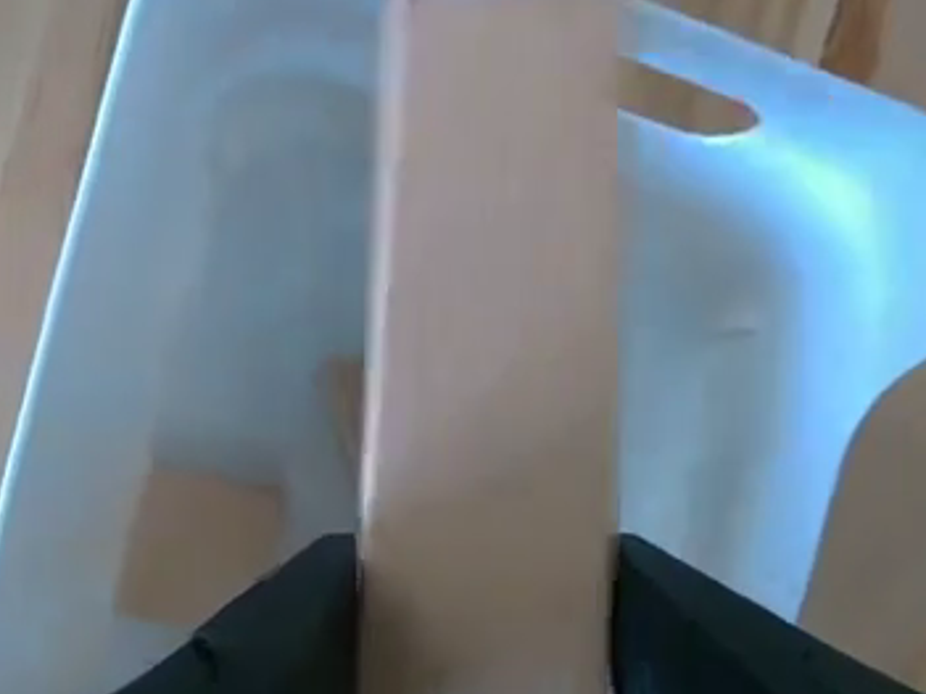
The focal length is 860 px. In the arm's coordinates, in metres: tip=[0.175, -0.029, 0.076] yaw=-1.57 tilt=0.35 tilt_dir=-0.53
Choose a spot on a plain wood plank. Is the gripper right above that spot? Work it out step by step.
Plain wood plank: at (492, 391)
Going straight down, the gripper lands at: (491, 579)
Gap right in the image ~ -0.003 m
Gap up in the image ~ 0.024 m
Image right, in the arm's axes = (cos(yaw), sin(yaw)) = (cos(-1.57), sin(-1.57)) = (0.001, -1.000)
Image up, in the arm's axes = (-sin(yaw), cos(yaw)) = (1.000, 0.001)
Move = gap right * image right + gap up * image up = -0.003 * (0.001, -1.000) + 0.024 * (1.000, 0.001) = (0.024, 0.003) m
Target = tip + move = (0.175, -0.029) + (0.024, 0.003) = (0.199, -0.026) m
Length of the move = sqrt(0.024**2 + 0.003**2) = 0.024 m
Lined up (within 0.02 m)? 0.024 >= 0.02, so no
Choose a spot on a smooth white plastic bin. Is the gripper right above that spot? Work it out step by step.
Smooth white plastic bin: at (819, 241)
Going straight down, the gripper lands at: (491, 579)
Gap right in the image ~ 0.082 m
Gap up in the image ~ 0.054 m
Image right, in the arm's axes = (cos(yaw), sin(yaw)) = (cos(-1.57), sin(-1.57)) = (0.001, -1.000)
Image up, in the arm's axes = (-sin(yaw), cos(yaw)) = (1.000, 0.001)
Move = gap right * image right + gap up * image up = 0.082 * (0.001, -1.000) + 0.054 * (1.000, 0.001) = (0.054, -0.082) m
Target = tip + move = (0.175, -0.029) + (0.054, -0.082) = (0.229, -0.111) m
Length of the move = sqrt(0.054**2 + (-0.082)**2) = 0.098 m
Lined up (within 0.02 m)? 0.098 >= 0.02, so no
